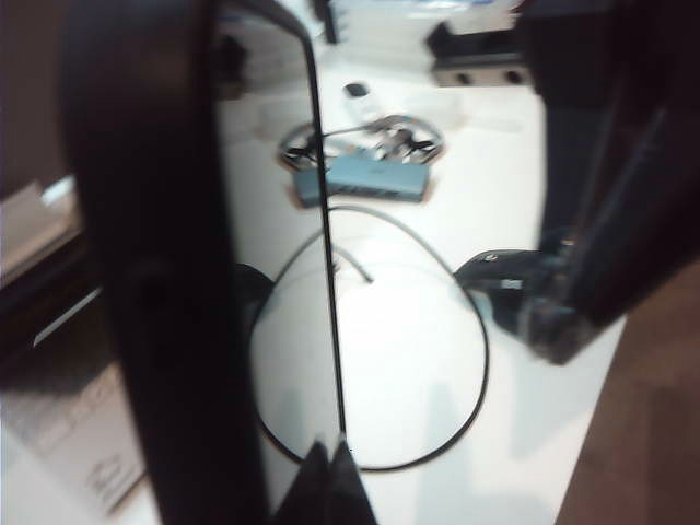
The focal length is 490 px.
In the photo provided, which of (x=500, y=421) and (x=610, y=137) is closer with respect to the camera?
(x=610, y=137)

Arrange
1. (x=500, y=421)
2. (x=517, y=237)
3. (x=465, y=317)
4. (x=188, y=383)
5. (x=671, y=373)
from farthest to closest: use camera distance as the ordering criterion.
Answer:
(x=671, y=373) > (x=517, y=237) > (x=465, y=317) > (x=500, y=421) > (x=188, y=383)

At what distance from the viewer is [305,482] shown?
85 millimetres

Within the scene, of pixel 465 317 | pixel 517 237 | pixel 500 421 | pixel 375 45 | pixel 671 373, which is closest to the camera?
pixel 500 421

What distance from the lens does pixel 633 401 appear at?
118.2 centimetres

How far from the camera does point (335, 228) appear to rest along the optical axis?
0.572 m

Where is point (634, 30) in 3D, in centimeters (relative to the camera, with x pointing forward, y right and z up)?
(11.3, 6.3, 5.3)

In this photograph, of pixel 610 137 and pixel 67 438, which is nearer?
pixel 610 137

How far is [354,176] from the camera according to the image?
602 mm

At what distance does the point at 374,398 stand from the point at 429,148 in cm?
36.2

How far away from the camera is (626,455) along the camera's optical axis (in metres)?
1.102

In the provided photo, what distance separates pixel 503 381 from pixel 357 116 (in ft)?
1.506

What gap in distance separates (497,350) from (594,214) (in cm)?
33.6

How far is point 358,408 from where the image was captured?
40.0 centimetres

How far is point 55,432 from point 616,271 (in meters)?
0.456

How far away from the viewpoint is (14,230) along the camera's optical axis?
0.618 meters

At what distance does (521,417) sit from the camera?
37.9 cm

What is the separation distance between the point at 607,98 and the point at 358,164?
0.509 m

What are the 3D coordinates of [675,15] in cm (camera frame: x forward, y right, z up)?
(10.7, 6.9, 5.4)

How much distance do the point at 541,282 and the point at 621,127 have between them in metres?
0.040

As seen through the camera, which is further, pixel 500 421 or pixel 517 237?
pixel 517 237

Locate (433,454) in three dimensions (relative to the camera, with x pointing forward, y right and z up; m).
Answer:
(0.366, 0.055, -0.140)

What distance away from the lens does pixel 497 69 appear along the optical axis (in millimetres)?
165
